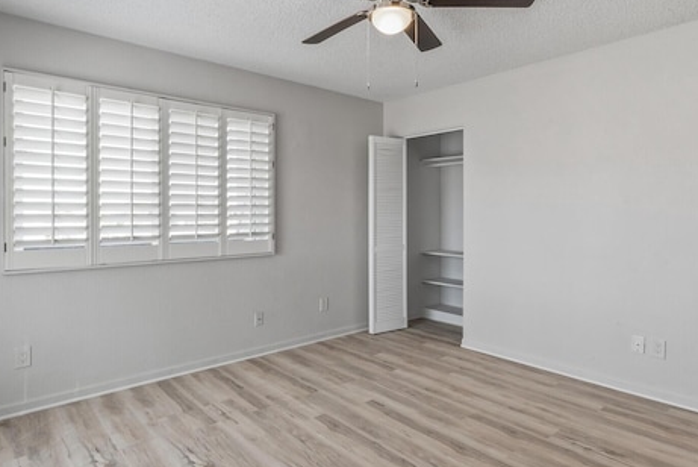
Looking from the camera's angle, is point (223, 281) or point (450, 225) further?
point (450, 225)

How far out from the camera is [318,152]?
4.62m

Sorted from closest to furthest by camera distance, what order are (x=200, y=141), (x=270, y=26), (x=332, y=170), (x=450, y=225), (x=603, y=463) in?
(x=603, y=463), (x=270, y=26), (x=200, y=141), (x=332, y=170), (x=450, y=225)

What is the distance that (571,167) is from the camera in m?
3.70

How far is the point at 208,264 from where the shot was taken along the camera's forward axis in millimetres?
3850

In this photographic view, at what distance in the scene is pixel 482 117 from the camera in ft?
14.1

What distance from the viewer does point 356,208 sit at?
499 centimetres

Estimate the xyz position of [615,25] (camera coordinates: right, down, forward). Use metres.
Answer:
(1.78, -1.40, 3.07)

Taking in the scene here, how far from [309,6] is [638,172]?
8.39 ft

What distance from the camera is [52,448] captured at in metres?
2.57

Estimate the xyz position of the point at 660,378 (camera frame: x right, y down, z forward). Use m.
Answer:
(2.16, 1.00, 3.27)

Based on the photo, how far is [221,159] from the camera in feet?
12.7

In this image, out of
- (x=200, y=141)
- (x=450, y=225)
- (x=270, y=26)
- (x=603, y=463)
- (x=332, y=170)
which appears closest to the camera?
(x=603, y=463)

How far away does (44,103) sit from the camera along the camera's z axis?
2.95 meters

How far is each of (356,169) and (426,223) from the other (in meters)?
1.19

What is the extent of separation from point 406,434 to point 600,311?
1857 millimetres

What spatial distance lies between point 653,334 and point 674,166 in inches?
46.2

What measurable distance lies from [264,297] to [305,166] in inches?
52.2

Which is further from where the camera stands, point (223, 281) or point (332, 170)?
point (332, 170)

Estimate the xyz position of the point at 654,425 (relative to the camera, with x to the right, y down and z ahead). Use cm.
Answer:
(187, 117, 291)

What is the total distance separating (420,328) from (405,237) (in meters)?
1.04

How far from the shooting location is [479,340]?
174 inches

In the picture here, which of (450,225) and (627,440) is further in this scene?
(450,225)
